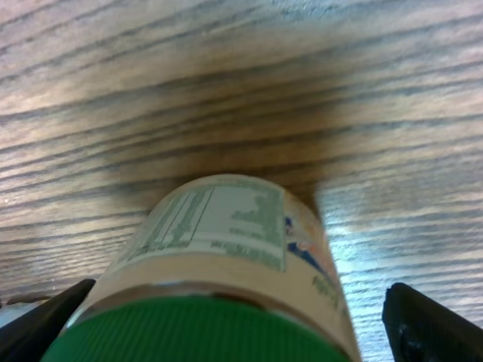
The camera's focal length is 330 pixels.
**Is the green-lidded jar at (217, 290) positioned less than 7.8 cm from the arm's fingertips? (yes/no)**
Yes

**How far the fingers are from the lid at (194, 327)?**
0.043 m

